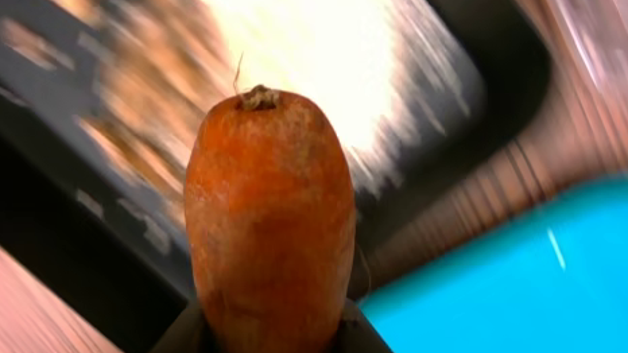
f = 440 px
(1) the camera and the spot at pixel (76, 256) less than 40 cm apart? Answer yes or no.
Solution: Yes.
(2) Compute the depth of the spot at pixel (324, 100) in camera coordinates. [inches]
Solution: ~6.9 in.
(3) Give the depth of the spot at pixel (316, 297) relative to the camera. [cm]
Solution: ~7.3 cm.
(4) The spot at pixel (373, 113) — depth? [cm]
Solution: ~17.9 cm.
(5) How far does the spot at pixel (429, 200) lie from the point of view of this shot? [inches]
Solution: ~7.7 in.
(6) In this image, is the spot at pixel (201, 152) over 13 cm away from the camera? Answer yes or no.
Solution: No.
